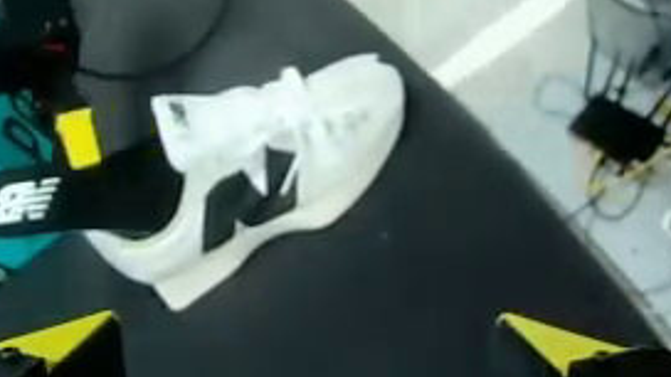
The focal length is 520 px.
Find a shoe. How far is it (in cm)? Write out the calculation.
Location: (277, 158)
Opposite edges: (208, 96), (287, 233)
Size in the image = sqrt((287 - 208)**2 + (233 - 96)**2) = 158 px
True size ~ 12.9 cm
Distance from the camera = focal length * true size / size in the image = 520 * 12.9 / 158 = 42.5 cm
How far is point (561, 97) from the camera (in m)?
1.128
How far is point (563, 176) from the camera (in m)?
1.019
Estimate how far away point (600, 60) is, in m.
1.111
